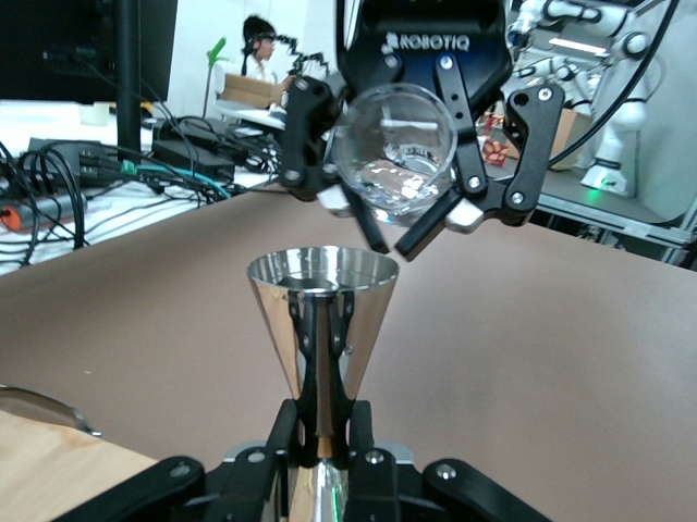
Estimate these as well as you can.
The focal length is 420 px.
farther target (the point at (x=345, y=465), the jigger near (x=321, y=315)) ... the point at (x=345, y=465)
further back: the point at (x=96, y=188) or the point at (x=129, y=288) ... the point at (x=96, y=188)
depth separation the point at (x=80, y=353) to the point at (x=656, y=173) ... 1720 mm
